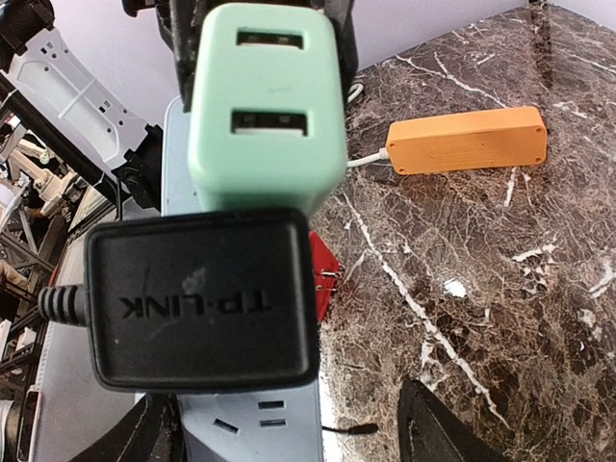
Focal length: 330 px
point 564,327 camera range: 0.179 meters
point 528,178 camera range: 0.258 meters
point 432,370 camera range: 0.216 meters
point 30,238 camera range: 2.702 meters
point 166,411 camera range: 0.071 meters
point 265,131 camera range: 0.052 meters
